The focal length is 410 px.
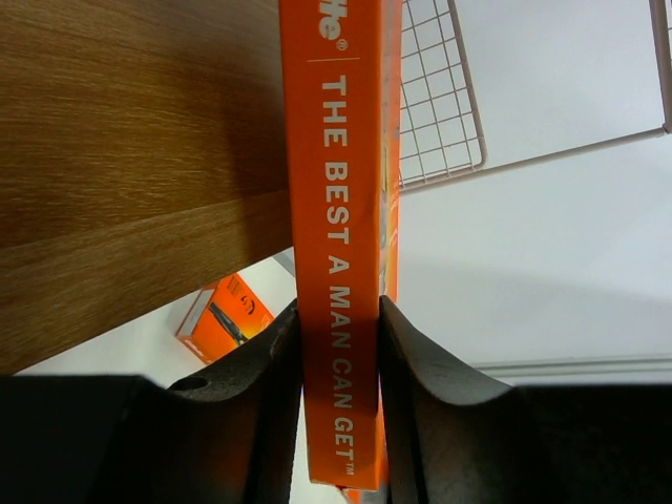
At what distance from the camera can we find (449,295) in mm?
704

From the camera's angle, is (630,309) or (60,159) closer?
(60,159)

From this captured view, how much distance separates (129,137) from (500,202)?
0.469 m

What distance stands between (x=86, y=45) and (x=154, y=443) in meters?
0.096

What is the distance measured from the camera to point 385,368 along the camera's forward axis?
11.0 cm

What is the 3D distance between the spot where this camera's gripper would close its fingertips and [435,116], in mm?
130

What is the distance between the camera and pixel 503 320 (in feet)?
2.495

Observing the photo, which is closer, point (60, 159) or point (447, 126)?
point (60, 159)

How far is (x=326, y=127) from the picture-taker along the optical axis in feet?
0.334

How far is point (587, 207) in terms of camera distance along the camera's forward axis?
0.491 meters

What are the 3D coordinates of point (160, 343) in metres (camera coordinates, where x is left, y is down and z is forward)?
(0.175, 0.087, 0.395)

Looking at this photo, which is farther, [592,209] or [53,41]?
[592,209]

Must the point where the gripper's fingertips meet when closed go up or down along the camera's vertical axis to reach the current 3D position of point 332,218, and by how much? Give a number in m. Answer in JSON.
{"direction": "up", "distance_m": 0.028}

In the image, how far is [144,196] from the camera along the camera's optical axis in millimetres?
103

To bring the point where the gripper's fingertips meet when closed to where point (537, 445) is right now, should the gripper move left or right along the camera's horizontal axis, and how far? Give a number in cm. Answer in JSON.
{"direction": "right", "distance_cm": 1.7}

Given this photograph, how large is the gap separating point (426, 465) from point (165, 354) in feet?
1.282

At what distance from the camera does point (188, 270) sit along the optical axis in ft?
0.370

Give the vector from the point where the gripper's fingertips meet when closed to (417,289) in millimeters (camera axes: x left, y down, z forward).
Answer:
(-128, 41, 544)

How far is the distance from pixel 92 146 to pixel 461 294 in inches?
26.13

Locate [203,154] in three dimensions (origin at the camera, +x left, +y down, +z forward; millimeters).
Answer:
(42, -30, 125)

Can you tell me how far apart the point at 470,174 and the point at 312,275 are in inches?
5.59

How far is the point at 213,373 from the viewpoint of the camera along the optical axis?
81 millimetres

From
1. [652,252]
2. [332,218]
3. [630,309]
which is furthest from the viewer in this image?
[630,309]

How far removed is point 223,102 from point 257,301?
1.270 ft

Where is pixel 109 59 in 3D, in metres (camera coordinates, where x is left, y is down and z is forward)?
(0.057, -0.048, 0.100)

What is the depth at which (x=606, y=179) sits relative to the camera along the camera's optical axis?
451mm

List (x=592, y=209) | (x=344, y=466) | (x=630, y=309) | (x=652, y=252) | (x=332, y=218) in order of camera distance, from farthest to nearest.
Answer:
(x=630, y=309), (x=652, y=252), (x=592, y=209), (x=344, y=466), (x=332, y=218)
